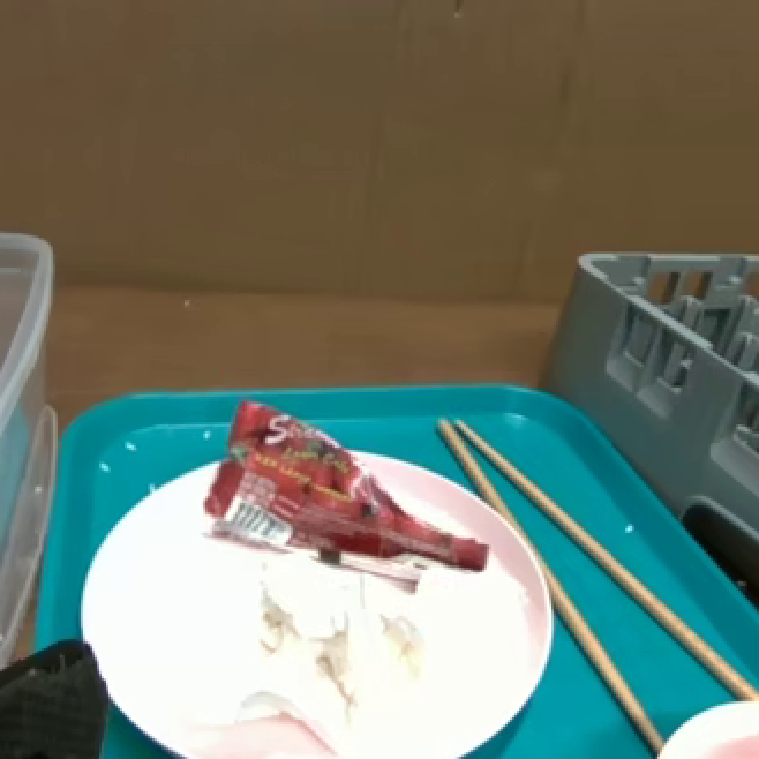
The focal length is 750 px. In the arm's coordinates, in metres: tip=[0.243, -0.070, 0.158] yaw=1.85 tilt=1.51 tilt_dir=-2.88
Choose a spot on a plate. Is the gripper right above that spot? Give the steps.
Plate: pixel (169, 612)
Spot straight below the gripper: below the image
Gap right in the image ≈ -0.087 m
Gap up in the image ≈ 0.148 m
Image right, in the arm's axes = (cos(yaw), sin(yaw)) = (cos(1.85), sin(1.85)) = (-0.276, 0.961)
Image up, in the arm's axes = (-sin(yaw), cos(yaw)) = (-0.961, -0.276)
Move = gap right · image right + gap up · image up = -0.087 · (-0.276, 0.961) + 0.148 · (-0.961, -0.276) = (-0.118, -0.124) m
Goal = tip + move = (0.243, -0.070) + (-0.118, -0.124) = (0.125, -0.194) m
Length of the move = √((-0.118)² + (-0.124)²) = 0.171 m
Lined up (within 0.02 m)? 0.171 ≥ 0.02, so no
